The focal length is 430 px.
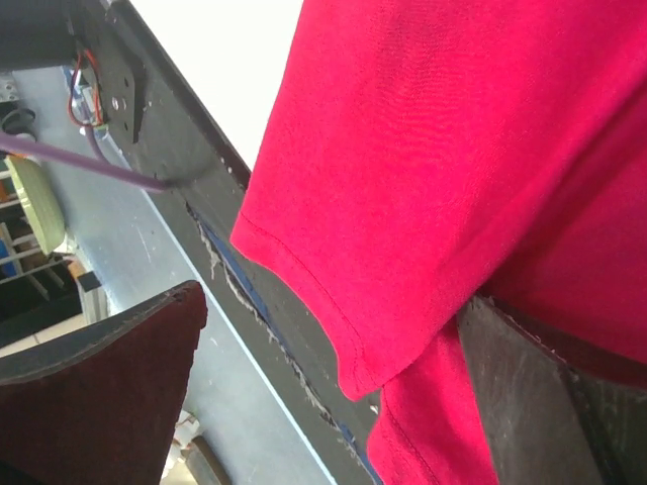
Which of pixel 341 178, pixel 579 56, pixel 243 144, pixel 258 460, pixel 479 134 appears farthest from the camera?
pixel 258 460

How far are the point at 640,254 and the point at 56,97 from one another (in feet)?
1.777

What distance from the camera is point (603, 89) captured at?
3.47 inches

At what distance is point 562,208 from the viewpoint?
105mm

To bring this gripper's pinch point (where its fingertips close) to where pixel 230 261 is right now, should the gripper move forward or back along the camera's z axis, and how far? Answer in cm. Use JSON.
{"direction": "forward", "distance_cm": 13.7}

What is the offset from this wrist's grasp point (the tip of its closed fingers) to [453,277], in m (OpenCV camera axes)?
(0.035, -0.007, -0.024)

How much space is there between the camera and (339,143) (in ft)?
0.469

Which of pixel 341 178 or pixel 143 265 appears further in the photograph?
pixel 143 265

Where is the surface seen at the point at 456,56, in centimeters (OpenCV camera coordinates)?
(3.4, -4.7, 10.7)

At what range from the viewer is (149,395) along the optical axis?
0.359 feet

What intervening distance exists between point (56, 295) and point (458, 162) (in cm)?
512.1

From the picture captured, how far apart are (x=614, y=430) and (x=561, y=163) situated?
0.201 feet

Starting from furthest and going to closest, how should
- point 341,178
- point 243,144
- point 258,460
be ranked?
point 258,460 → point 243,144 → point 341,178

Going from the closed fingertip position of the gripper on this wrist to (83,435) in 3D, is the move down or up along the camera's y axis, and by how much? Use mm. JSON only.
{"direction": "down", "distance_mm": 20}

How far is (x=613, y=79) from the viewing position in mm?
87

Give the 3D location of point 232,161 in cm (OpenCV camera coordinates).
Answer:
(-5.0, -4.5, 24.1)

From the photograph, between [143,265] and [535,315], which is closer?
[535,315]

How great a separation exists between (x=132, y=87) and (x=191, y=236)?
106 millimetres

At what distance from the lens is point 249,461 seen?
45.6 cm

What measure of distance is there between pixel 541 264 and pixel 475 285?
0.061 feet

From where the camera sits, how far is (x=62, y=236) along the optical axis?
0.726 m

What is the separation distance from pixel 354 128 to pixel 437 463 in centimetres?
12.5

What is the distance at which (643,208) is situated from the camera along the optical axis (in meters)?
0.093

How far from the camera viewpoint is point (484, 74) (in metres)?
0.103

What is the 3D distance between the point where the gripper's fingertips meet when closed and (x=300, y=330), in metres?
0.110

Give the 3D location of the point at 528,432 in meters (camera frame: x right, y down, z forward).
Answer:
(0.045, 0.041, 0.091)
